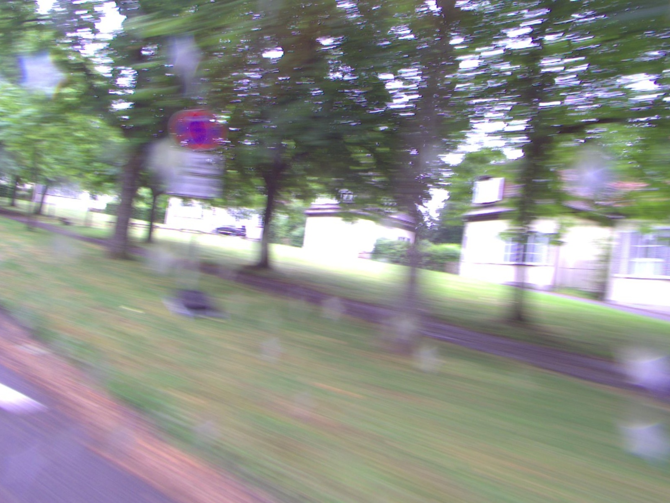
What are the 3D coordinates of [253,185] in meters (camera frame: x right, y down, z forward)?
(-3.69, -2.89, 18.95)

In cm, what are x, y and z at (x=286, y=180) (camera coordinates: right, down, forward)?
(-193, -273, 1657)

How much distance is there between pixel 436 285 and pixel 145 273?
10473mm

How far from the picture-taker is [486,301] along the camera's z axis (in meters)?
12.8

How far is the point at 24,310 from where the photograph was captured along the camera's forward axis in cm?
631

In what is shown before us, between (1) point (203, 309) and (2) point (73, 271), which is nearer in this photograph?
(1) point (203, 309)

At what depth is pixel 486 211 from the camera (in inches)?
1004

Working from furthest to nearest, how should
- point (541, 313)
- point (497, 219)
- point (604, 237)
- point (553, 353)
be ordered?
point (497, 219) > point (604, 237) > point (541, 313) > point (553, 353)

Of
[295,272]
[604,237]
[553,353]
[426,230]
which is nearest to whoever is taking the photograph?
[426,230]

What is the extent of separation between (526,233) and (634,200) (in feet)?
13.9

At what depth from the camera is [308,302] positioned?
8962 millimetres

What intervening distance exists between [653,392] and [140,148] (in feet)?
35.1

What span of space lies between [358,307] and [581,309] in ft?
24.8

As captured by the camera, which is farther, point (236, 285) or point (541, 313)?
point (541, 313)

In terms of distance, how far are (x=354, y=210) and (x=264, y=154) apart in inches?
269

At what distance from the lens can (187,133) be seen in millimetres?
6456

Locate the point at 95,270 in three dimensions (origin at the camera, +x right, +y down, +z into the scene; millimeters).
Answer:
(-5329, 411, 9367)

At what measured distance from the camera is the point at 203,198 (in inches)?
263

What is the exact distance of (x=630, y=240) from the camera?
16823 mm

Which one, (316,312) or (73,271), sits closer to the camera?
(316,312)

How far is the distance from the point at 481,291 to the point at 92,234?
20968mm

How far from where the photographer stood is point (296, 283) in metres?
12.4

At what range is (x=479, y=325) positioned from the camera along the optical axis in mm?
8633
